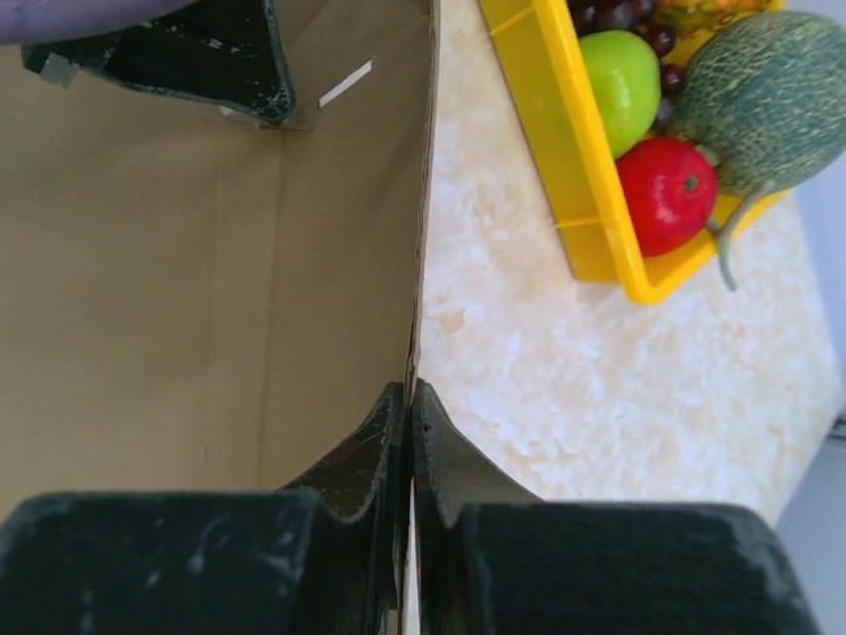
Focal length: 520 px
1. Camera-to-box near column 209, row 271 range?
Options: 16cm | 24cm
24cm
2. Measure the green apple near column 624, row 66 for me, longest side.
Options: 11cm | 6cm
6cm
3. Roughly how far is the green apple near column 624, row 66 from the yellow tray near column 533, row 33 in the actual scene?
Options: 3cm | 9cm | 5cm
5cm
